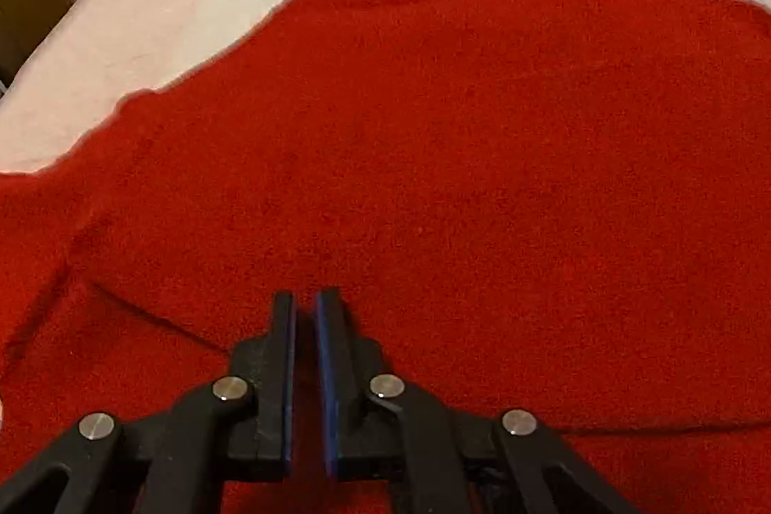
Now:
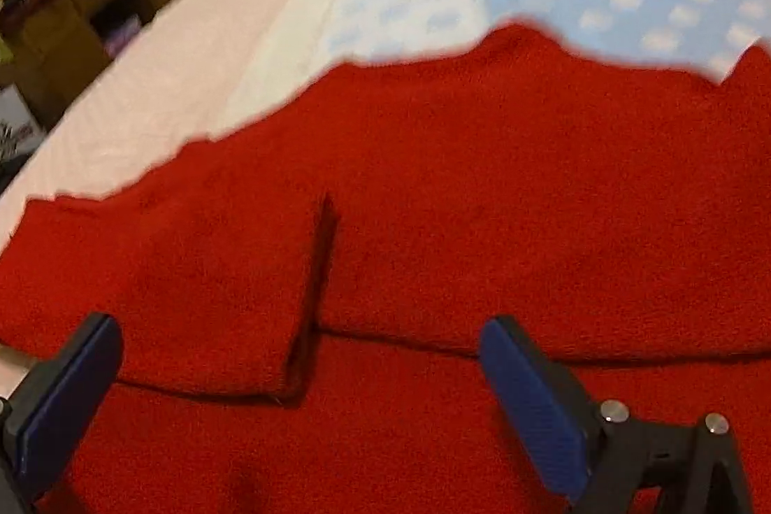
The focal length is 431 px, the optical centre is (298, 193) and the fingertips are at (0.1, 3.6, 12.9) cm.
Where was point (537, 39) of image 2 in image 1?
out of view
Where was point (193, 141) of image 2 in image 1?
[135, 98]
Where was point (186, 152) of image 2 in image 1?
[127, 112]
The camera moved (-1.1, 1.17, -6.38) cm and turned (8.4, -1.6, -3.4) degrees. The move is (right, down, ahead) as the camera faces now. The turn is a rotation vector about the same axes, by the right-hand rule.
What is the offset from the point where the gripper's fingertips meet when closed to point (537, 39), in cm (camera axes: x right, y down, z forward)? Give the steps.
Match in image 1: out of view, so can't triangulate
Depth by eye ≈ 22.6 cm
Right of the camera ≈ 14.9 cm
Down from the camera ≈ -9.6 cm
Offset = (right, down, depth) - fingertips = (14.9, -9.6, 22.6) - (0.1, 3.6, 12.9) = (14.8, -13.2, 9.7) cm
Would the fingertips close on that exact spot? no
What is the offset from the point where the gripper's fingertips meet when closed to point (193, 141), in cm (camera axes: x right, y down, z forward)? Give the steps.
Match in image 1: (135, 98)
Lens distortion: too large to triangulate
Depth by eye ≈ 30.5 cm
Right of the camera ≈ -7.6 cm
Down from the camera ≈ -3.8 cm
Offset = (right, down, depth) - fingertips = (-7.6, -3.8, 30.5) - (0.1, 3.6, 12.9) = (-7.7, -7.4, 17.6) cm
Would the fingertips close on that exact spot? no
